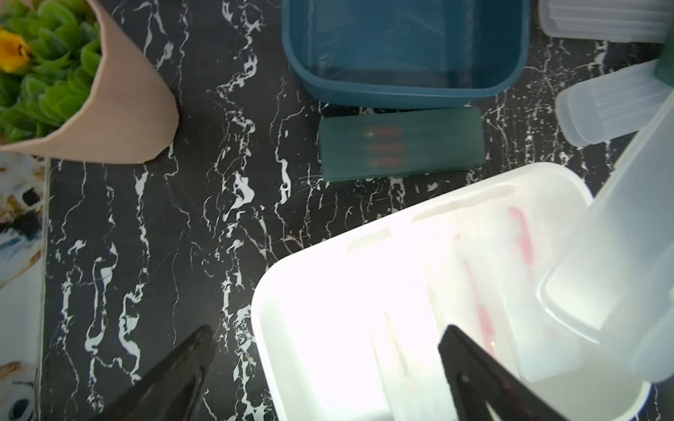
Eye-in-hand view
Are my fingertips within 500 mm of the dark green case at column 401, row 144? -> Yes.
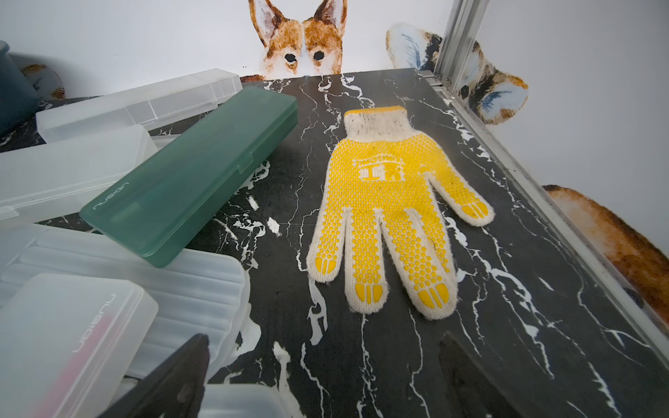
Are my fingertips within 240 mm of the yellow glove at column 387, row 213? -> Yes.
